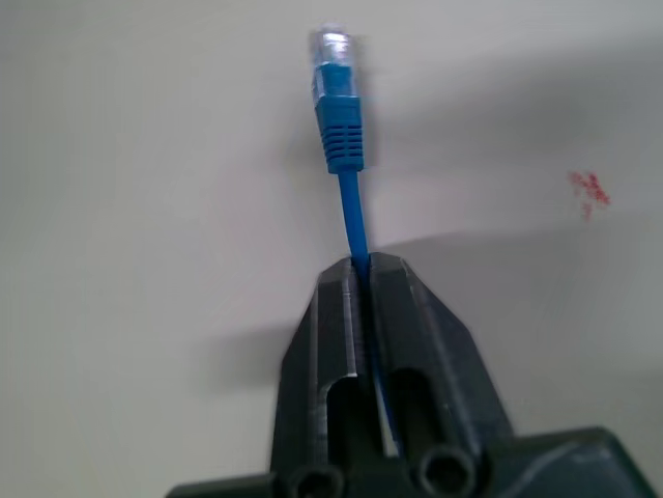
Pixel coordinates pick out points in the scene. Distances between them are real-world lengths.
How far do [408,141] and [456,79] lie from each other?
0.073 feet

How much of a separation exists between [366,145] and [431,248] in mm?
33

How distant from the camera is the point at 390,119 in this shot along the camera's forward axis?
11.1 cm

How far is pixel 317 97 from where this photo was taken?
101mm

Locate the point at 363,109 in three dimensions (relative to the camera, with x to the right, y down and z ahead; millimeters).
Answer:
(10, -38, 112)

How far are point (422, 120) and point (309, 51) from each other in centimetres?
3.7

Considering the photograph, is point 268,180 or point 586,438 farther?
point 268,180

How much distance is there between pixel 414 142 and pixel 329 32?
3.6cm

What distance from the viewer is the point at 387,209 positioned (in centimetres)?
10.8

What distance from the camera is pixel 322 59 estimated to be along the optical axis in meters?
0.102

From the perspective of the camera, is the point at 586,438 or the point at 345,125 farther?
the point at 345,125

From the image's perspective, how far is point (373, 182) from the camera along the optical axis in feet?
0.358

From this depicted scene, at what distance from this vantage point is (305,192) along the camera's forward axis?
11.1 cm

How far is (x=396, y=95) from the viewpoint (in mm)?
112

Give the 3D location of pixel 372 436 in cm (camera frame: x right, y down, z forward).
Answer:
(0.7, 3.0, 6.4)

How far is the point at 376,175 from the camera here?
10.9cm
